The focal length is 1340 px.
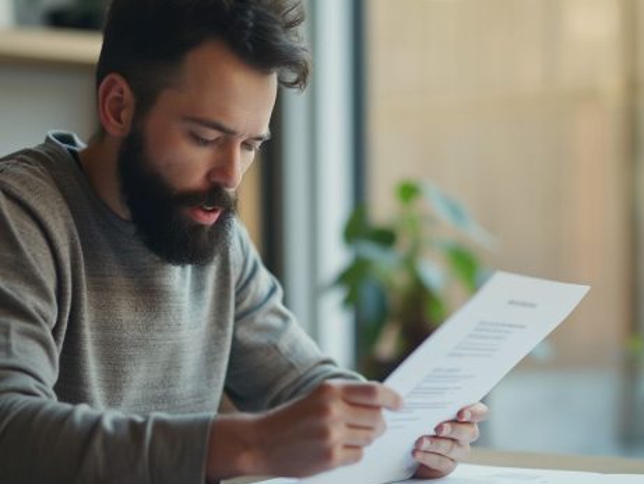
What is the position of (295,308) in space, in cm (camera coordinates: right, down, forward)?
(-7, 18, 363)

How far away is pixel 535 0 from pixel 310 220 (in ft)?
2.79

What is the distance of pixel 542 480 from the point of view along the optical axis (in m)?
1.43

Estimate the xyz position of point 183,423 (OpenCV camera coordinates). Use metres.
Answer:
(-0.12, 0.15, 1.14)

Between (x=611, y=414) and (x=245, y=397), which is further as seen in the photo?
(x=611, y=414)

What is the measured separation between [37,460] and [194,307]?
20.0 inches

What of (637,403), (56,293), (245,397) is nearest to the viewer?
(56,293)

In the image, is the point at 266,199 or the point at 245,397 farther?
the point at 266,199

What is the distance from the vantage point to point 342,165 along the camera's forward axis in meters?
3.68

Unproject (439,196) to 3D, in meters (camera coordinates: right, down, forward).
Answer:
(0.28, -0.11, 3.19)

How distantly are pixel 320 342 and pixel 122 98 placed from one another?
2225 millimetres

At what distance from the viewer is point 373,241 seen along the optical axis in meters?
3.26

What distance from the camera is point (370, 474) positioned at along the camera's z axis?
1.37m

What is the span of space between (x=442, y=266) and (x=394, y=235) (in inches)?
15.3

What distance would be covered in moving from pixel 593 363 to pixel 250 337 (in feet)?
5.80

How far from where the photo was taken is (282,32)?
1.46 m

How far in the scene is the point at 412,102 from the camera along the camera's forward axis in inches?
137

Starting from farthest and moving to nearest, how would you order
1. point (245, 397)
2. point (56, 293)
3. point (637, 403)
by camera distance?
point (637, 403)
point (245, 397)
point (56, 293)

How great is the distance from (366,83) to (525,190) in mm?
581

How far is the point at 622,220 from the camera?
10.6ft

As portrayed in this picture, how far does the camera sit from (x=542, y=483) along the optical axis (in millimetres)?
1405

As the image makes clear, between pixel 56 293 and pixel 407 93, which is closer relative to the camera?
pixel 56 293

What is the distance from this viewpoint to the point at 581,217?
3265 mm
